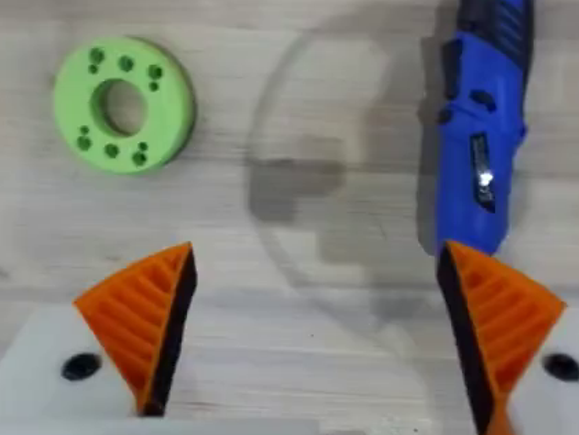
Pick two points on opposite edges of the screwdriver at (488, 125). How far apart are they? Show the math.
True size ~ 5.3 cm
Opposite edges: (437, 121), (525, 128)
Size in pixels = sqrt((525 - 437)**2 + (128 - 121)**2) = 88 px
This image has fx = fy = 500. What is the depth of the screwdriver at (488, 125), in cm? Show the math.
Distance from the camera = focal length * true size / size in pixels = 500 * 5.3 / 88 = 30.1 cm
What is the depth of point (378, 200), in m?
0.362
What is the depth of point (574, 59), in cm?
33.0
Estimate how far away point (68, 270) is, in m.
0.387
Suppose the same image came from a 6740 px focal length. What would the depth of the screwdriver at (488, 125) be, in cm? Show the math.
Distance from the camera = focal length * true size / size in pixels = 6740 * 5.3 / 88 = 405.9 cm
